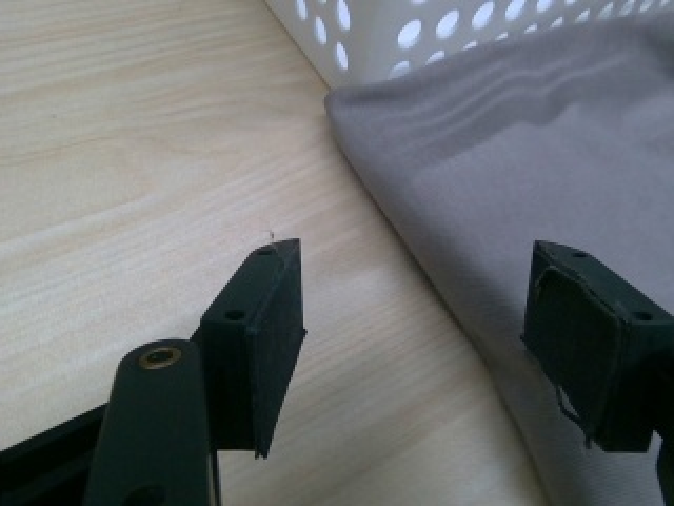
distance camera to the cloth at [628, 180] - 14.2 centimetres
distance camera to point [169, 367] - 6.5 centimetres
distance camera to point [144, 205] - 14.9 centimetres
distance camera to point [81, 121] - 16.4 centimetres
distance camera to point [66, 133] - 16.1 centimetres
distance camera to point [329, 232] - 14.8 centimetres
